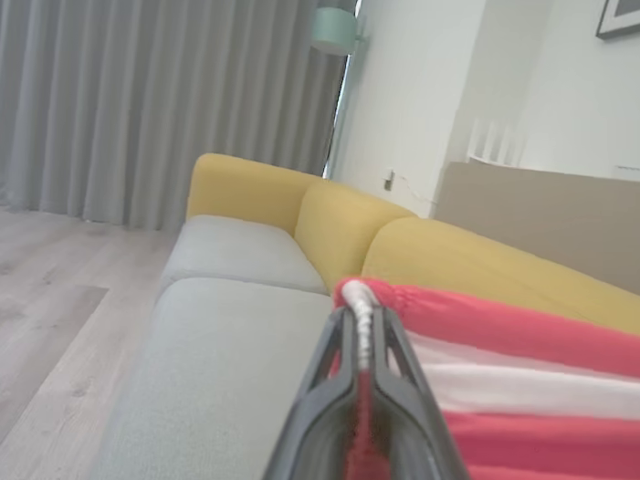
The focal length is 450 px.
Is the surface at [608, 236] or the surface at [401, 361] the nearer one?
The surface at [401, 361].
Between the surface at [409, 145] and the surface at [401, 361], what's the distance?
210.0 cm.
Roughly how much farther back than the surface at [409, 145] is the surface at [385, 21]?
69.5 cm.
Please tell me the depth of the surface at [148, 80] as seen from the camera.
327.4 cm.
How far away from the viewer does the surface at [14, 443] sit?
102.1 cm.
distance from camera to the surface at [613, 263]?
90.7 cm.
